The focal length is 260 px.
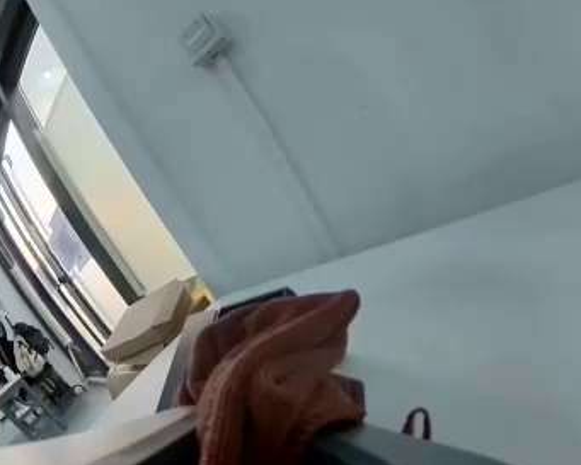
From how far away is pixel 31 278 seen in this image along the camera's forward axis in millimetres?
1761

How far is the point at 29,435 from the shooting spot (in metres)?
1.170

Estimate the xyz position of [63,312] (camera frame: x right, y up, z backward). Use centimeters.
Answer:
(-227.9, -73.5, -188.5)

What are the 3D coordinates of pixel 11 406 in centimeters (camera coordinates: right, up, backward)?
(-284.2, -169.2, -127.4)

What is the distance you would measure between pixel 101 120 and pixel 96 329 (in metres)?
1.889

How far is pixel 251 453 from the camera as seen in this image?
0.064 metres

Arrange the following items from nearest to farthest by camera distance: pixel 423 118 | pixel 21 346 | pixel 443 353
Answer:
pixel 443 353, pixel 423 118, pixel 21 346

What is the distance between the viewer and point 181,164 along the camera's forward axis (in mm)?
563

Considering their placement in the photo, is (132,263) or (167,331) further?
(132,263)

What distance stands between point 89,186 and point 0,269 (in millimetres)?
2773

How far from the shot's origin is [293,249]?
56.9 cm

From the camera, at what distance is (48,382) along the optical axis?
72.53 inches

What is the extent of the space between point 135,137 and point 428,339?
2.277 feet

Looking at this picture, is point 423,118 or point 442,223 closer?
point 423,118

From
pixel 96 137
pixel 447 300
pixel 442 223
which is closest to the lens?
pixel 447 300

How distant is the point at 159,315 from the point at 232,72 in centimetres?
54.4

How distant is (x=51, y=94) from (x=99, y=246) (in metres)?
0.920

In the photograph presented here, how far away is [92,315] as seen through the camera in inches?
61.66

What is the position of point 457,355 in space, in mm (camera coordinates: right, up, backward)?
(131, -86, -170)

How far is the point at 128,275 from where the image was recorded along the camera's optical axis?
1271 mm

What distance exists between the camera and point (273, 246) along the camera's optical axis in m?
0.578

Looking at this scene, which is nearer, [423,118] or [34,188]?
[423,118]

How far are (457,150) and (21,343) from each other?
12.382 feet
